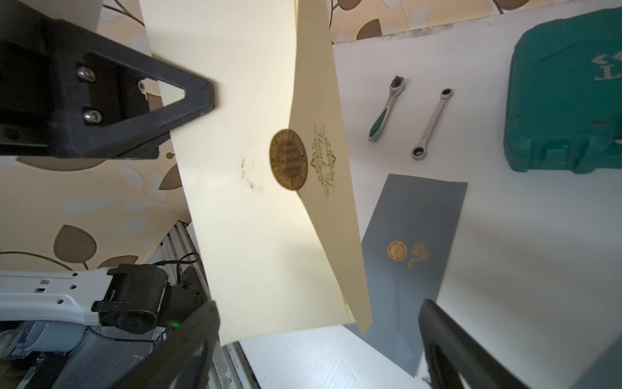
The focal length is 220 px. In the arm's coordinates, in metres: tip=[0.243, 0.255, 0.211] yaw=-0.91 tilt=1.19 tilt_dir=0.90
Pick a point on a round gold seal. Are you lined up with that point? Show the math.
Round gold seal: pixel (396, 250)
Going straight down, the gripper lands at: (413, 350)
Offset right in the picture ~ 0.004 m
Offset up in the picture ~ 0.103 m
Picture right, in the arm's axes = (cos(yaw), sin(yaw)) = (cos(-0.91), sin(-0.91)) = (0.614, -0.790)
Picture up, in the arm's axes = (-sin(yaw), cos(yaw)) = (0.790, 0.614)
Move = offset right * picture right + offset up * picture up = 0.004 * (0.614, -0.790) + 0.103 * (0.790, 0.614) = (0.084, 0.060) m
New position = tip + move = (0.243, 0.255) + (0.084, 0.060) = (0.327, 0.315) m
Distance to move = sqrt(0.084**2 + 0.060**2) = 0.103 m
Lined up (within 0.02 m)? 0.103 >= 0.02, so no
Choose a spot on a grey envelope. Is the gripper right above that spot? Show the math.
Grey envelope: pixel (413, 223)
Going straight down, the gripper lands at: (413, 350)
Offset right in the picture ~ 0.034 m
Offset up in the picture ~ 0.133 m
Picture right, in the arm's axes = (cos(yaw), sin(yaw)) = (cos(-0.91), sin(-0.91)) = (0.614, -0.790)
Picture up, in the arm's axes = (-sin(yaw), cos(yaw)) = (0.790, 0.614)
Move = offset right * picture right + offset up * picture up = 0.034 * (0.614, -0.790) + 0.133 * (0.790, 0.614) = (0.126, 0.055) m
New position = tip + move = (0.243, 0.255) + (0.126, 0.055) = (0.369, 0.310) m
Distance to move = sqrt(0.126**2 + 0.055**2) = 0.137 m
Lined up (within 0.02 m)? 0.137 >= 0.02, so no
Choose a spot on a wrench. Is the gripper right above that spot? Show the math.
Wrench: pixel (420, 150)
Going straight down, the gripper lands at: (413, 350)
Offset right in the picture ~ 0.072 m
Offset up in the picture ~ 0.241 m
Picture right, in the arm's axes = (cos(yaw), sin(yaw)) = (cos(-0.91), sin(-0.91)) = (0.614, -0.790)
Picture up, in the arm's axes = (-sin(yaw), cos(yaw)) = (0.790, 0.614)
Move = offset right * picture right + offset up * picture up = 0.072 * (0.614, -0.790) + 0.241 * (0.790, 0.614) = (0.235, 0.091) m
New position = tip + move = (0.243, 0.255) + (0.235, 0.091) = (0.478, 0.346) m
Distance to move = sqrt(0.235**2 + 0.091**2) = 0.252 m
Lined up (within 0.02 m)? 0.252 >= 0.02, so no
